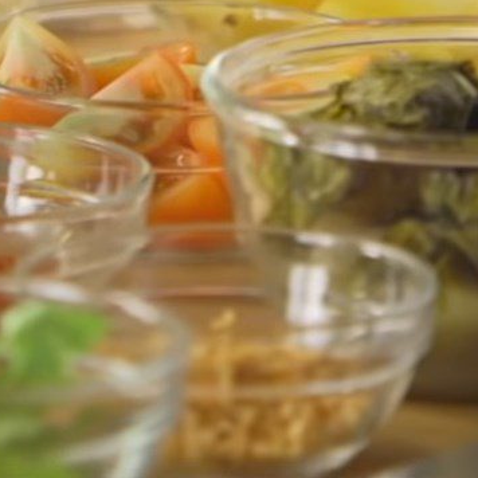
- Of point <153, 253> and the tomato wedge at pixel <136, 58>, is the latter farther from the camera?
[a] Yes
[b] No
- a
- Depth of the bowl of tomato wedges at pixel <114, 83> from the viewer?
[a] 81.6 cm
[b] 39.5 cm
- a
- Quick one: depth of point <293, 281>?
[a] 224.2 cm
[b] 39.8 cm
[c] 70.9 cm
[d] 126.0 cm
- c
